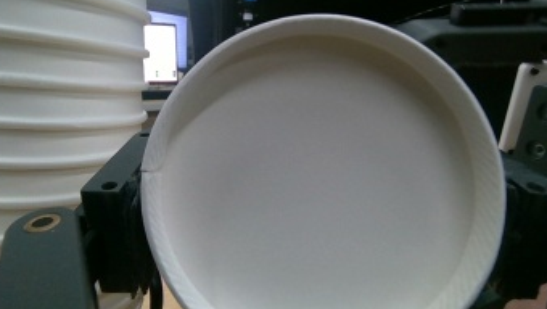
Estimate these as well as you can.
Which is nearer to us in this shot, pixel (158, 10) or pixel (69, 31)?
Between pixel (158, 10) and pixel (69, 31), the one that comes first in depth is pixel (69, 31).

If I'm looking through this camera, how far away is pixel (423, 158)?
The picture puts pixel (423, 158) at a depth of 79mm.

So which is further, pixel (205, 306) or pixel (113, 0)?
Between pixel (113, 0) and pixel (205, 306), the one that lies farther from the camera is pixel (113, 0).

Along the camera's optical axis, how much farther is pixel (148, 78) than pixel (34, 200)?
Subtracting the depth of pixel (34, 200) from that of pixel (148, 78) gives 1970mm.

